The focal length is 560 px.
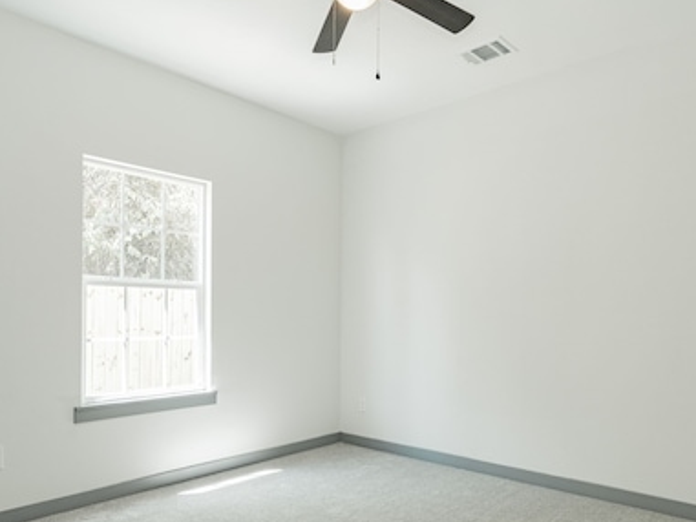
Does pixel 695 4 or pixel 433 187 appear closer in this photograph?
pixel 695 4

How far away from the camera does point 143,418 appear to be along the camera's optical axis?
3647 millimetres

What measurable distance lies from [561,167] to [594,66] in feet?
2.14

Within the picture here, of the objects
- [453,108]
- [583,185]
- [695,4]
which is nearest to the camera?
[695,4]

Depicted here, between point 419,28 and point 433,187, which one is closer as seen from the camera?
point 419,28

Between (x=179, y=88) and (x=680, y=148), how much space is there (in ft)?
10.7

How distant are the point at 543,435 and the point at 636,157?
6.25ft

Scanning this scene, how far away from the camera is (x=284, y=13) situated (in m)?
3.25

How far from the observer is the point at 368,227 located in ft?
16.7

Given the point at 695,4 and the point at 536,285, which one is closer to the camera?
the point at 695,4

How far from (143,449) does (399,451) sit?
2089mm

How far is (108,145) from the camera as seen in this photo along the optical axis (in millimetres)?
3649

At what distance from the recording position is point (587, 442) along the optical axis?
11.9ft

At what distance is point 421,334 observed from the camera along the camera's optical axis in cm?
460

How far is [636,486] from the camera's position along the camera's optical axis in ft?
11.1

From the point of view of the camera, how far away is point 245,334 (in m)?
4.38

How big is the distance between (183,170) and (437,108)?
2068mm

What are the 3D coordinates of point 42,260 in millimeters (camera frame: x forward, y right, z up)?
(3272, -1792, -2)

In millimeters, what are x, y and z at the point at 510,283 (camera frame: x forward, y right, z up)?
(4102, 1175, -177)

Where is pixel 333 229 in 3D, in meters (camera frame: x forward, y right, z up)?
(5.21, -0.14, 0.28)

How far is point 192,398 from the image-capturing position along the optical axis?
12.8ft

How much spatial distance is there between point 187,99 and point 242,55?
62cm

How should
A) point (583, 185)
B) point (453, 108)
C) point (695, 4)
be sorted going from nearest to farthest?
point (695, 4) < point (583, 185) < point (453, 108)
